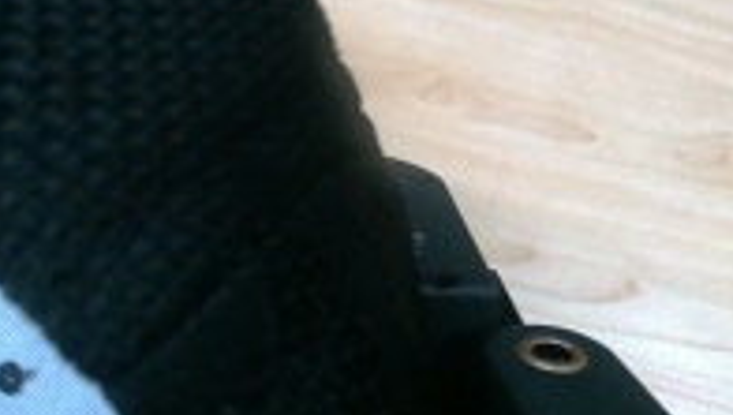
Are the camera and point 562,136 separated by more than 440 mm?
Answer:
no
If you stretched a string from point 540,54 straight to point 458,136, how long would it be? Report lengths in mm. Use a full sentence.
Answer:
distance from point 540,54 to point 458,136 is roughly 57 mm
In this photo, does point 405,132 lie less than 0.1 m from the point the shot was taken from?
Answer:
no
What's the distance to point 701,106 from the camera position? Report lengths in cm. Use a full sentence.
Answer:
Measured from the camera, point 701,106 is 32.1 cm away.
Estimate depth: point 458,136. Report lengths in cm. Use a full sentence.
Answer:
From where the picture was taken, point 458,136 is about 29.8 cm away.
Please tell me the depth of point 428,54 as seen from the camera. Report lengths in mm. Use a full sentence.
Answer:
Measured from the camera, point 428,54 is 320 mm away.
